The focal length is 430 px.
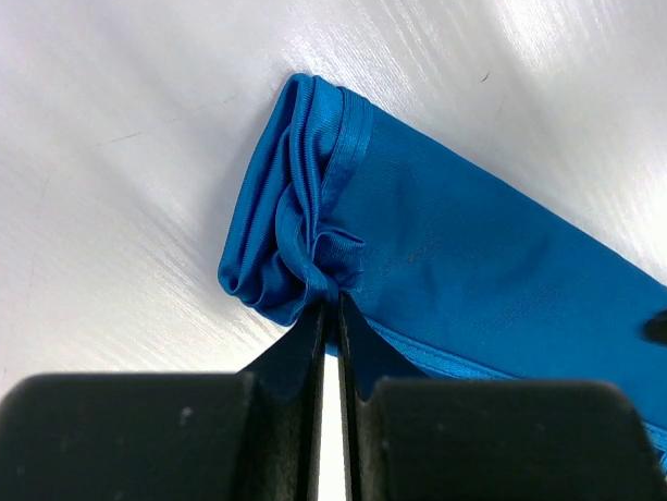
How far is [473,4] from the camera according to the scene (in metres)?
0.13

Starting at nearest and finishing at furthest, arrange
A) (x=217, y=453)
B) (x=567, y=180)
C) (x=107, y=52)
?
1. (x=217, y=453)
2. (x=107, y=52)
3. (x=567, y=180)

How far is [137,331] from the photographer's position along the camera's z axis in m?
0.15

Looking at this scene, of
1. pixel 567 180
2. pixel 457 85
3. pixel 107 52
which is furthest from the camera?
pixel 567 180

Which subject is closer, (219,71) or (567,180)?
(219,71)

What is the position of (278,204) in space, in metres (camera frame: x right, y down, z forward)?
(-0.017, -0.014, 0.128)

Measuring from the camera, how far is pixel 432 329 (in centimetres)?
15.6

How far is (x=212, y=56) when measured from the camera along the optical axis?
122mm

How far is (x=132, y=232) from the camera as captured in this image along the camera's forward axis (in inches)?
5.36

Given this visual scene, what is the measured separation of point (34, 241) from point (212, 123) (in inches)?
2.61

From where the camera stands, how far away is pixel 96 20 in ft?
0.37

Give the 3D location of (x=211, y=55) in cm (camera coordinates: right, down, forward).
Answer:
(-3.5, -5.6, 12.2)

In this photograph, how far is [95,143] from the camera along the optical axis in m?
0.12

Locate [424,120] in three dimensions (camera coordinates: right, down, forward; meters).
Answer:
(0.030, -0.043, 0.140)

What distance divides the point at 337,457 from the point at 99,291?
12.3cm

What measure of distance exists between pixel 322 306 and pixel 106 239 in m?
0.07

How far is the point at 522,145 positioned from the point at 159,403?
5.91 inches

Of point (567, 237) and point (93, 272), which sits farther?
point (567, 237)

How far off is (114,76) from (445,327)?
0.438 ft

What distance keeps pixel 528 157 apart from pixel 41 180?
15.9 centimetres

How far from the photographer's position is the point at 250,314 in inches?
6.10

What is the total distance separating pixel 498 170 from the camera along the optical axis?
152 mm

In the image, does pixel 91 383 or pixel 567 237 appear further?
pixel 567 237
